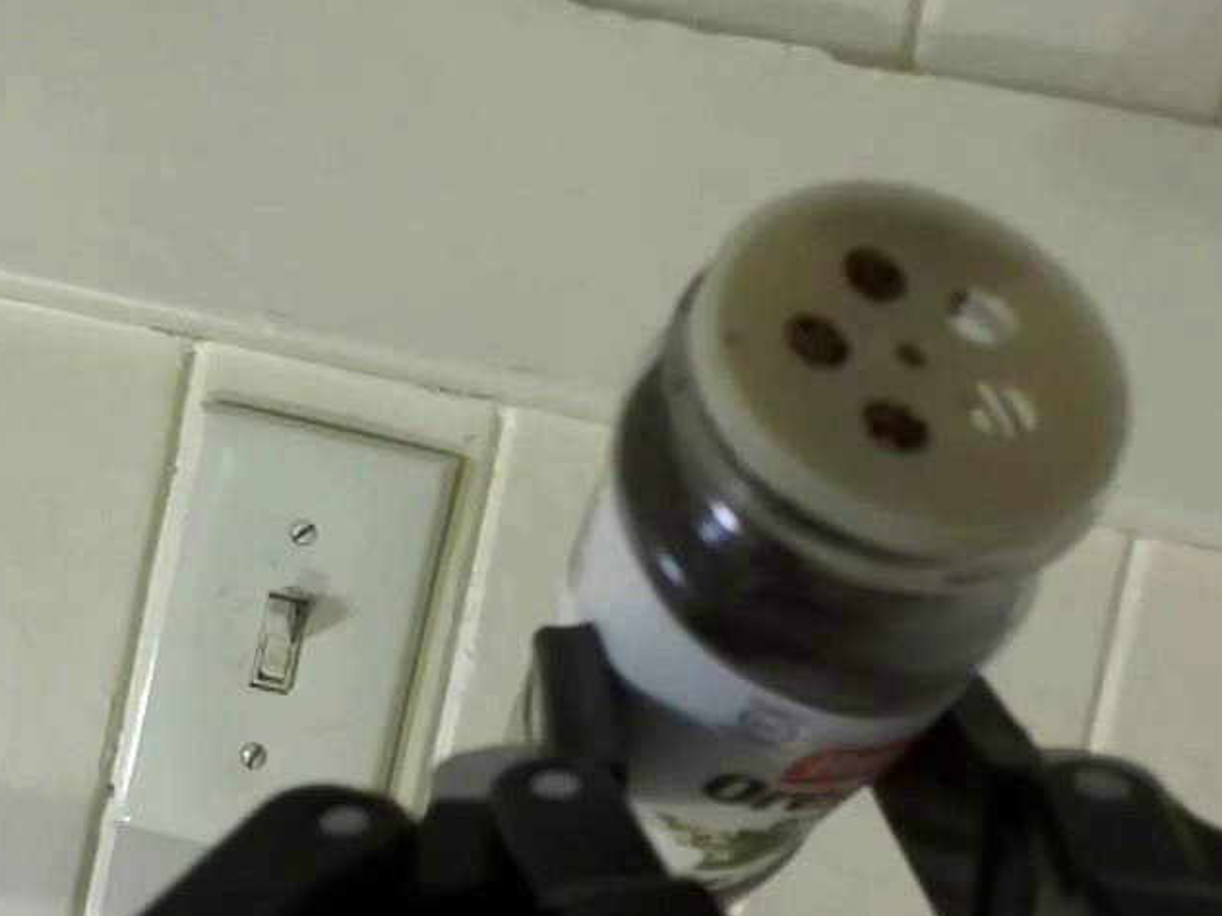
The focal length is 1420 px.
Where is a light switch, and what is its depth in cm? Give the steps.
Pixel: (310, 504)
Opposite edges: (153, 610), (415, 668)
Span in the image = sqrt((415 - 153)**2 + (668 - 610)**2) = 268 px
Real span ~ 6.7 cm
Depth = focal length * real span / span in the image = 1420 * 6.7 / 268 = 35.5 cm
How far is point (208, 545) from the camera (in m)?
0.351
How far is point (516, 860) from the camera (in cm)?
11.8
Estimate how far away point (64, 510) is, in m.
0.352
